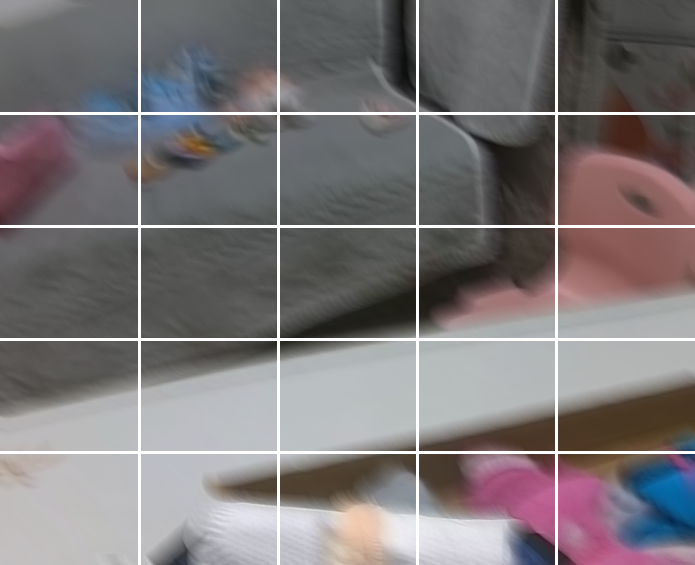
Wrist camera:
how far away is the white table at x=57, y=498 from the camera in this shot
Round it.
That's 36 cm.
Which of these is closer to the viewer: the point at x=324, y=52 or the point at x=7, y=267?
It looks like the point at x=7, y=267 is nearer.
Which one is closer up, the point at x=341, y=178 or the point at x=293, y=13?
The point at x=341, y=178, I think.
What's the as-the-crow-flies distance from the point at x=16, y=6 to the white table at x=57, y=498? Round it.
My estimate is 146 cm.
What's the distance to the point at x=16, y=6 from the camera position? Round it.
Close to 133 cm.
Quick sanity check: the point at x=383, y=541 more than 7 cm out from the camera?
Yes.
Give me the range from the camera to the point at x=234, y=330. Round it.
The depth is 112 cm.
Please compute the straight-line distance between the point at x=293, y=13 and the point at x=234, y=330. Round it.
That's roughly 79 cm.
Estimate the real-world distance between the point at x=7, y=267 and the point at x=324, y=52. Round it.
Straight line: 87 cm.
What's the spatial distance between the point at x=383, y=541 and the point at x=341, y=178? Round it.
About 94 cm.
